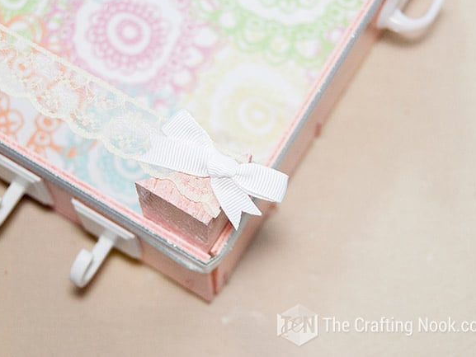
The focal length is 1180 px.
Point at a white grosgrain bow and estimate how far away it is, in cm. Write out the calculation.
Location: (214, 166)
Edges: (155, 134), (280, 200)
Apparent span = √((280 - 155)² + (200 - 134)²) = 141 px
Real span ≈ 3.8 cm
Distance from the camera = focal length · real span / apparent span = 1180 · 3.8 / 141 = 31.8 cm
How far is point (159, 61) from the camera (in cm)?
36.2
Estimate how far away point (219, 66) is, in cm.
36.3
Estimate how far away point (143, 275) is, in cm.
37.8
